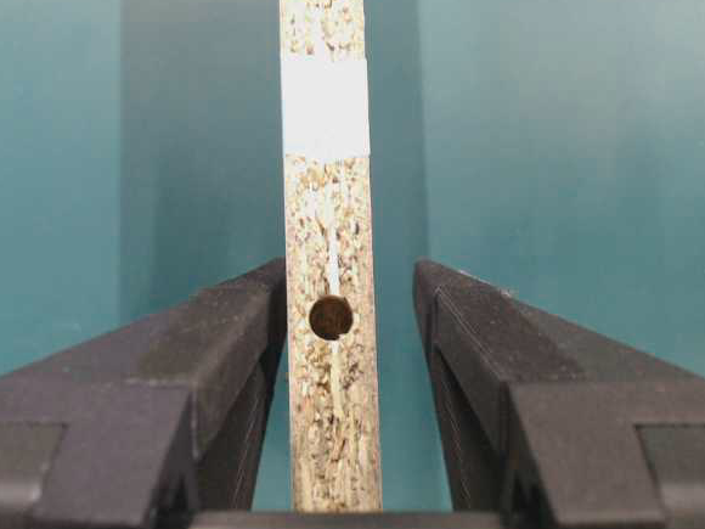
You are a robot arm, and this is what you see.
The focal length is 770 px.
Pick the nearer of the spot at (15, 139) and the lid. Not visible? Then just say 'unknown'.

unknown

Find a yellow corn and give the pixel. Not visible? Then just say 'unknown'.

unknown

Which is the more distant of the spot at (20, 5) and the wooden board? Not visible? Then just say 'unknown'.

The spot at (20, 5).

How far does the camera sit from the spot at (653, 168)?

Roughly 19 cm.

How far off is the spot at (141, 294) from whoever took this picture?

Roughly 17 cm.

